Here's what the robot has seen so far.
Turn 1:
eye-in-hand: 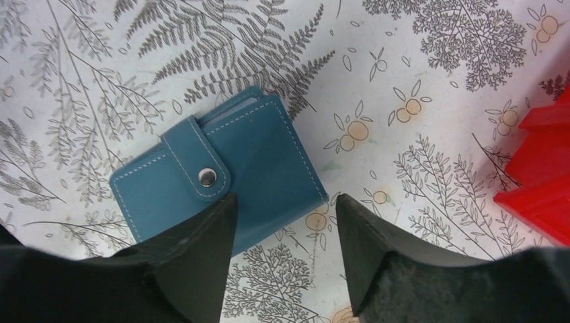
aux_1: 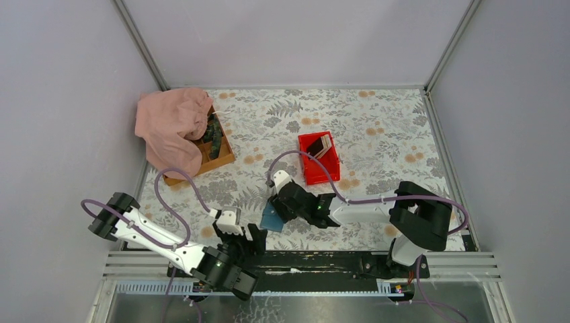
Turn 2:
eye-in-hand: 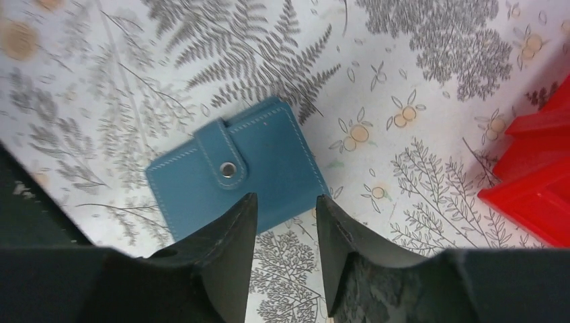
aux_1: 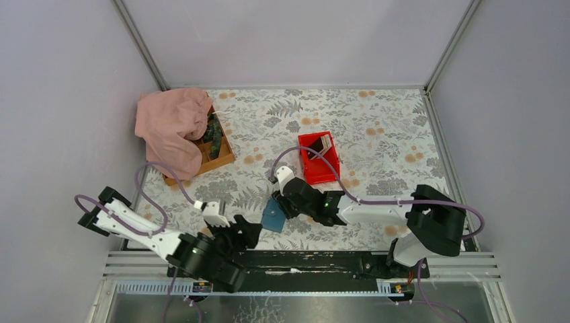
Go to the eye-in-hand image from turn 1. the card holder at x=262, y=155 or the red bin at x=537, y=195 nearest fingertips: The card holder
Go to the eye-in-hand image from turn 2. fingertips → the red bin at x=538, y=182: 129 mm
